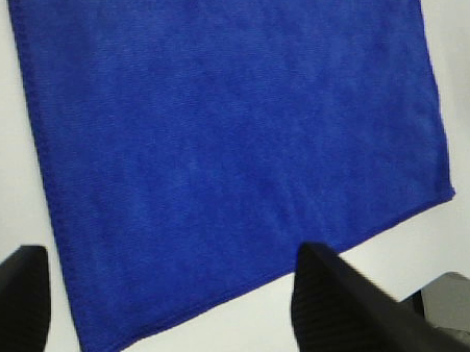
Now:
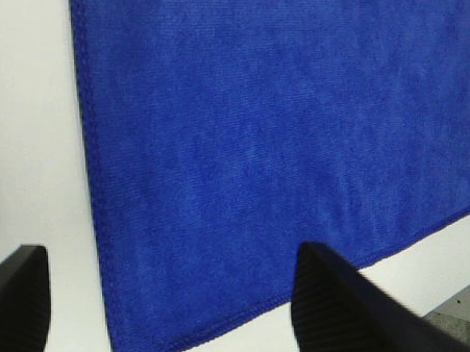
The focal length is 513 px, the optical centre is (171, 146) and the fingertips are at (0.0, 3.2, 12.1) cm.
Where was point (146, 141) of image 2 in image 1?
[94, 160]
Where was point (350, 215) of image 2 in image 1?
[297, 216]
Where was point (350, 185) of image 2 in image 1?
[293, 190]
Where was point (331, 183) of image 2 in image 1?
[274, 188]
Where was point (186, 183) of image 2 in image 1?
[134, 194]
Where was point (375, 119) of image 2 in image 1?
[311, 130]
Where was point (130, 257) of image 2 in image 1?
[88, 258]
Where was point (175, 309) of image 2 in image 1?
[134, 302]
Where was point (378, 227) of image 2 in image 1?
[327, 226]
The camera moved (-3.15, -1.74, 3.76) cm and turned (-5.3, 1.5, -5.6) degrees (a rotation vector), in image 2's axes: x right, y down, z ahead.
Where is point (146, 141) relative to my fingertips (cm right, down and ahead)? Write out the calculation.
Match in image 1: (94, 160)
Lens distortion: small
Without the rotation = (94, 160) rotated by (5.3, -1.5, 5.6) degrees = (81, 104)
Shift in x = 81 − 146 = -65 px
Pixels from centre = 81 − 171 = -90 px
Depth = (focal length × move right − pixels from centre × move ahead) / shift = (513 × (-3.15) − (-90) × 3.76) / (-65) = (-1615.95 − (-338.4)) / (-65) = -1277.55 / (-65) = 19.7 cm
Right of the camera = (x − centre x) × depth / focal length = (146 − 171) × 19.7 / 513 = -1.0 cm
Down from the camera = (y − centre y) × depth / focal length = (141 − 146) × 19.7 / 513 = -0.2 cm
From the fingertips = (right, down, depth) − fingertips = (-1.0, -0.2, 19.7) − (0.0, 3.2, 12.1) = (-1.0, -3.4, 7.6) cm
Between the fingers? no
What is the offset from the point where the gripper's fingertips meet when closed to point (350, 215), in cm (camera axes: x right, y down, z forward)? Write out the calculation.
Match in image 1: (297, 216)
Lens distortion: small
Without the rotation = (297, 216) rotated by (5.3, -1.5, 5.6) degrees = (277, 179)
Shift in x = 277 − 350 = -73 px
Pixels from centre = 277 − 171 = 106 px
Depth = (focal length × move right − pixels from centre × move ahead) / shift = (513 × (-3.15) − 106 × 3.76) / (-73) = (-1615.95 − 398.56) / (-73) = -2014.51 / (-73) = 27.6 cm
Right of the camera = (x − centre x) × depth / focal length = (350 − 171) × 27.6 / 513 = 9.6 cm
Down from the camera = (y − centre y) × depth / focal length = (215 − 146) × 27.6 / 513 = 3.7 cm
From the fingertips = (right, down, depth) − fingertips = (9.6, 3.7, 27.6) − (0.0, 3.2, 12.1) = (9.6, 0.5, 15.5) cm
Between the fingers? no
